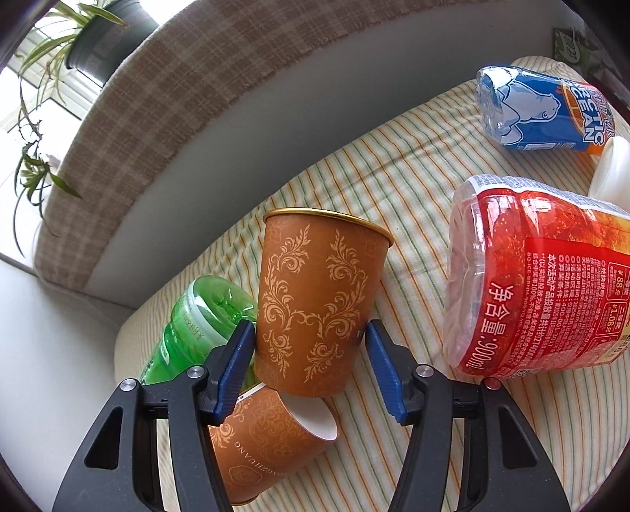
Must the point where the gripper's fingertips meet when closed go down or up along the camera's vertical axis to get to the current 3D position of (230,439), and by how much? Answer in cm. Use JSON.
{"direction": "down", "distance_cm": 5.2}

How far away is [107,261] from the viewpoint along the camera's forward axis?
0.296 m

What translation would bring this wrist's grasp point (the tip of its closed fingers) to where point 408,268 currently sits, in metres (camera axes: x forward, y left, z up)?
(0.011, -0.059, 0.032)

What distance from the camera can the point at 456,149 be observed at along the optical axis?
14.8 cm

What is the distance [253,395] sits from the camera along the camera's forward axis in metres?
0.107

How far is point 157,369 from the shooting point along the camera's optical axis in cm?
13.8

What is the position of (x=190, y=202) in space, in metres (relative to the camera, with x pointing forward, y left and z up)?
(0.288, 0.160, 0.080)

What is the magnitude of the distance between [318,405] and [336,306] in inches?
2.86

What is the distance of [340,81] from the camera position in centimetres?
22.3

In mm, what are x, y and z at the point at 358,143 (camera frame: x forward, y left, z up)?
(192, -42, 104)

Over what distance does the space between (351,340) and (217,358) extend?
0.188ft

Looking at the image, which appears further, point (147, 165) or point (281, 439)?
point (147, 165)

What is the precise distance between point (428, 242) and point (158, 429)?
1.088 ft

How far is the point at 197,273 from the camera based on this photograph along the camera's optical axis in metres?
0.228

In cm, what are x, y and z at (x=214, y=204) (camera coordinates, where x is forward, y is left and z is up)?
(30.7, 13.1, 7.9)

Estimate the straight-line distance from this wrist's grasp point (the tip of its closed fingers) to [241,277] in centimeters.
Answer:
9.4

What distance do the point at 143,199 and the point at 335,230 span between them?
28.6 cm

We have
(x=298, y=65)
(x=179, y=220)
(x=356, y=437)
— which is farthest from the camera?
(x=179, y=220)

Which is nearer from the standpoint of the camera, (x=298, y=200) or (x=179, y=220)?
(x=298, y=200)

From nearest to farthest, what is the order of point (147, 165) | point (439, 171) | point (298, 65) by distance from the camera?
point (439, 171) < point (298, 65) < point (147, 165)

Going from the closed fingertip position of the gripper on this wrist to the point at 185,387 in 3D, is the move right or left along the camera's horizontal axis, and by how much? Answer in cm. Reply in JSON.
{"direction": "left", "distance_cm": 4.2}

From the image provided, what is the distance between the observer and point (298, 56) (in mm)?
187

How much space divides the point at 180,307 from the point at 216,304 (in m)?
0.026

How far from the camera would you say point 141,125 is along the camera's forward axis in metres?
0.181

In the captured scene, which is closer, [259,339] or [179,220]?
[259,339]

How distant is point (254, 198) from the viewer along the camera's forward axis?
0.324 meters

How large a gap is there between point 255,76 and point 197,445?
0.283 m
